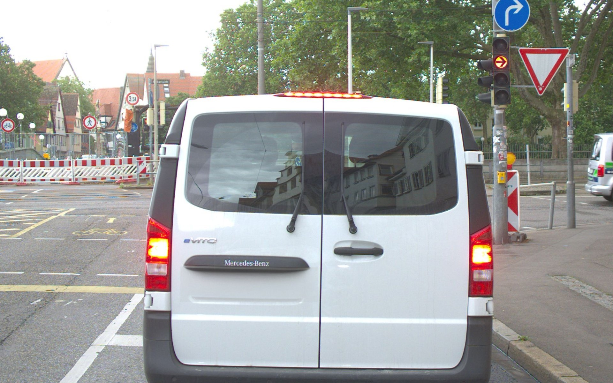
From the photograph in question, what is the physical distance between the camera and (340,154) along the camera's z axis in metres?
5.48

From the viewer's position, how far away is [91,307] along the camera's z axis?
10.9m

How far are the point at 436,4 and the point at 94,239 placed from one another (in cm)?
3039

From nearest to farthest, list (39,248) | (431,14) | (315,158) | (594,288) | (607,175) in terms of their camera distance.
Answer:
(315,158) → (594,288) → (39,248) → (607,175) → (431,14)

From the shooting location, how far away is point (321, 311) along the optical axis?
17.9ft

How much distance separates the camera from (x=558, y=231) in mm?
20860

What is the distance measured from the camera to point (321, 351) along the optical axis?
5.43m

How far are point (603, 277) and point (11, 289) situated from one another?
6.98 meters

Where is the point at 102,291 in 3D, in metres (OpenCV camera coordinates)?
(-2.21, 1.13, 11.96)

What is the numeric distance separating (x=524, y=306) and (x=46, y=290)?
511 cm

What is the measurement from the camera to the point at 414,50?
50.4 metres

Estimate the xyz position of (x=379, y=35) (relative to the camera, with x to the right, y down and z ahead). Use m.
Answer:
(3.18, -6.41, 46.47)

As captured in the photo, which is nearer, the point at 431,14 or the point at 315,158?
the point at 315,158

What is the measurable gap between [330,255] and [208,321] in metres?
0.69

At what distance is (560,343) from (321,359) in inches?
149

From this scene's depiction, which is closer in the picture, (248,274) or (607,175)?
(248,274)

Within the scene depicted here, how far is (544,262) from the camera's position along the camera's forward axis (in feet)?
49.7

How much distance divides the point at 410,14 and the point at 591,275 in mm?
29774

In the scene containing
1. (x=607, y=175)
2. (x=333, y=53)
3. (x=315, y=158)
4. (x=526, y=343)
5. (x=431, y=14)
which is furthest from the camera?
(x=333, y=53)

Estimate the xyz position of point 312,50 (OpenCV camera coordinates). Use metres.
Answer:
(0.36, -5.91, 47.34)

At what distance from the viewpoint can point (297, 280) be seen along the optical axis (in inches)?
215

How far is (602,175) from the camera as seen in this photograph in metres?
26.8

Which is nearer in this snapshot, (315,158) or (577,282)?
(315,158)
